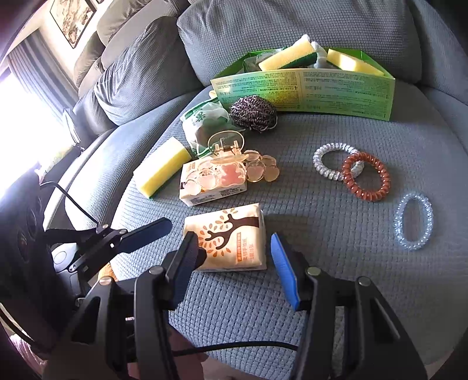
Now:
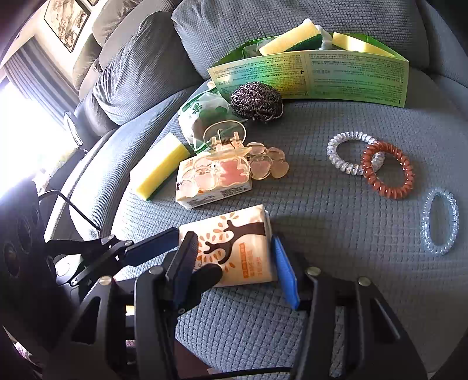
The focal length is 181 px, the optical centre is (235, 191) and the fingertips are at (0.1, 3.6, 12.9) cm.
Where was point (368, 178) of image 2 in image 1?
[346, 183]
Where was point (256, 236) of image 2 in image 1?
[251, 227]
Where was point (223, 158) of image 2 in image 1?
[224, 162]
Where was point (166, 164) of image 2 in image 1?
[170, 165]
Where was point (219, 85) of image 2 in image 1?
[220, 95]
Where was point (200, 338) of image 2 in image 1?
[197, 323]
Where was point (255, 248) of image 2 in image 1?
[249, 236]
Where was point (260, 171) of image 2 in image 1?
[254, 175]
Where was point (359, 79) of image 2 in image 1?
[347, 95]
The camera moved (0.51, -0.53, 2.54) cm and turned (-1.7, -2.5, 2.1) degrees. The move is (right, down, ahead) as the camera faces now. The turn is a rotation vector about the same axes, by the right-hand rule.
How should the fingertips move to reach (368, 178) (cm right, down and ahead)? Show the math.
Same point in image 1: (346, 183)
Lens distortion: too large to triangulate
Depth by eye ~ 11.0 cm
Right of the camera ~ 10.0 cm
Down from the camera ~ -1.0 cm
Offset = (right, down, depth) - fingertips = (10.0, -1.0, 11.0) - (0.1, 3.6, 12.9) = (9.9, -4.6, -1.9) cm
If I closed now, would that point be between the fingertips? no
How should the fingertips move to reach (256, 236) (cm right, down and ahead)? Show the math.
Same point in image 1: (251, 227)
Lens distortion: small
With the camera's turn undone = (251, 227) rotated by (1.7, 2.5, -2.1) degrees = (260, 221)
Parallax in y = 221 - 236 = -15 px
Pixels from centre = 221 - 191 = 30 px
Depth = (focal length * move down - pixels from centre * move ahead) / parallax = (181 * (-0.53) - 30 * 2.54) / (-15) = (-95.93 - 76.2) / (-15) = -172.13 / (-15) = 11.5 cm
Right of the camera = (x - centre x) * depth / focal length = (256 - 235) * 11.5 / 181 = 1.3 cm
Down from the camera = (y - centre y) * depth / focal length = (236 - 191) * 11.5 / 181 = 2.9 cm
Offset = (right, down, depth) - fingertips = (1.3, 2.9, 11.5) - (0.1, 3.6, 12.9) = (1.2, -0.7, -1.4) cm
If I closed now, would that point be between the fingertips? maybe
